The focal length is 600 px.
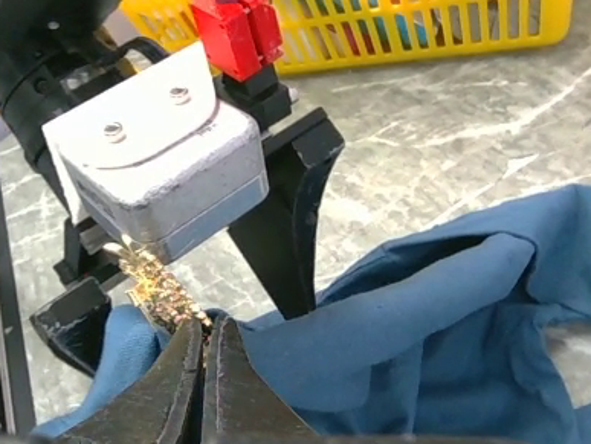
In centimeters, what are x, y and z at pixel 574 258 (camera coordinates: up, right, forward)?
(-2.2, 16.1, 36.7)

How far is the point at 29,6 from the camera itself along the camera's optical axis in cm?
19.0

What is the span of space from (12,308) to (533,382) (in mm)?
456

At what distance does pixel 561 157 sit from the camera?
1.455 ft

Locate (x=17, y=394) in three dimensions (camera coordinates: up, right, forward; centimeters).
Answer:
(-14.7, -23.7, 48.2)

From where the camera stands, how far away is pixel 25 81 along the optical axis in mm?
215

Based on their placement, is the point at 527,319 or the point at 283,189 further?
the point at 527,319

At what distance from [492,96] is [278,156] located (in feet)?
1.074

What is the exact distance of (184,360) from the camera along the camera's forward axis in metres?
0.107

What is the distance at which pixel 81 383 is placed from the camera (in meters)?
0.461

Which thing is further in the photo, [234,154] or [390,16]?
[390,16]

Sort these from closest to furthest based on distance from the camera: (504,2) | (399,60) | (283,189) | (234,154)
1. (234,154)
2. (283,189)
3. (504,2)
4. (399,60)

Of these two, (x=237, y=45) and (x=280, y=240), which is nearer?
(x=237, y=45)

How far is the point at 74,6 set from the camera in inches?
7.59

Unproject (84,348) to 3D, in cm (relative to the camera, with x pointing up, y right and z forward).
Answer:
(-4.3, -7.1, 19.3)

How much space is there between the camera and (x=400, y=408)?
335 millimetres

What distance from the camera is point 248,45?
0.155 metres

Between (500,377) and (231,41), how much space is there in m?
0.275

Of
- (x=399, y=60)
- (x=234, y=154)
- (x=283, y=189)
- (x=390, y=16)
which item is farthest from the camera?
(x=399, y=60)

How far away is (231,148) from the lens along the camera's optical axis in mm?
146

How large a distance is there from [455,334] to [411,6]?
0.274 meters

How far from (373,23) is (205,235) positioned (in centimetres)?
41.5

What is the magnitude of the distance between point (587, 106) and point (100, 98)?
0.407 m
